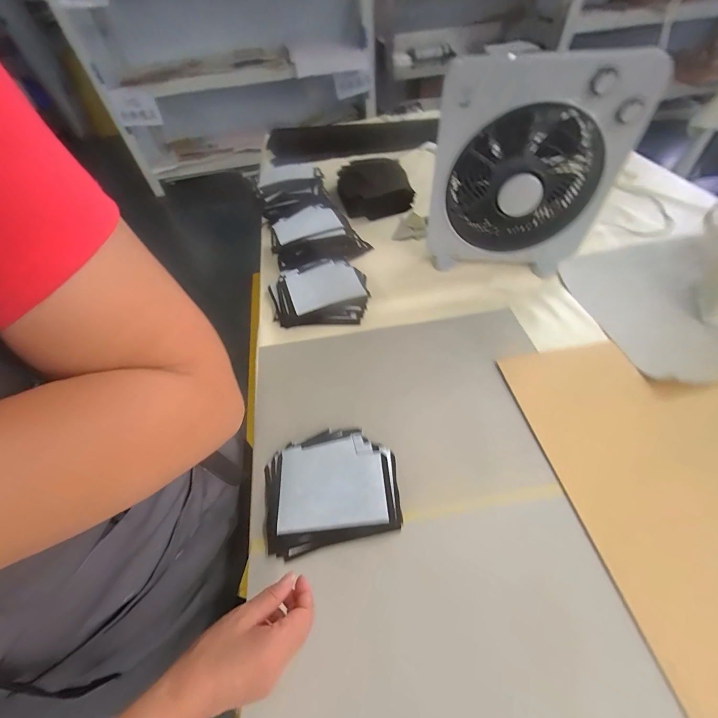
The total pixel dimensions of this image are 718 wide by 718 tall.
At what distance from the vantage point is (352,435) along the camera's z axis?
521 mm

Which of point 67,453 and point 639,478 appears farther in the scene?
point 639,478

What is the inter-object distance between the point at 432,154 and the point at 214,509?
48.61 inches

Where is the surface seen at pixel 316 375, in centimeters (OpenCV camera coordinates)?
(-8.5, 3.3, 64.5)

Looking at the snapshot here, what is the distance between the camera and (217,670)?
0.887 feet

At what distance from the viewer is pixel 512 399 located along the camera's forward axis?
571 mm

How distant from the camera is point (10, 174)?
0.135m

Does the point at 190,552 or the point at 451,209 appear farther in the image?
the point at 451,209

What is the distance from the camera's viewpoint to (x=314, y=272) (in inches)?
28.66

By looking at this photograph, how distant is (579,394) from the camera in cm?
61.6

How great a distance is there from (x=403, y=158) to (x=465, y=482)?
116.9cm

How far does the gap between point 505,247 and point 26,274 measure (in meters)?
0.763

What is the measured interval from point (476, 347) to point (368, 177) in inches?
23.92

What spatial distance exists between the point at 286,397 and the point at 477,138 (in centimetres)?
57.8

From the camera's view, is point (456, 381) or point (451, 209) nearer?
point (456, 381)

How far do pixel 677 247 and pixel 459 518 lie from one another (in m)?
0.780

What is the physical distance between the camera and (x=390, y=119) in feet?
4.435

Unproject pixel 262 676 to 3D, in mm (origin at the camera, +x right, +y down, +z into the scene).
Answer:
(-83, 274, 277)

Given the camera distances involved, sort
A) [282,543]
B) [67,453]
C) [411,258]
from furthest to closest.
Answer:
[411,258], [282,543], [67,453]

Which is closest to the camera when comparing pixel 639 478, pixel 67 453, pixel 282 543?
pixel 67 453

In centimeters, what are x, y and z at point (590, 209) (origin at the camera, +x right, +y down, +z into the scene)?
(42.7, -27.5, 59.3)

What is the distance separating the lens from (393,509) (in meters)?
0.450

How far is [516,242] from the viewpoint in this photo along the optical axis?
69.4cm
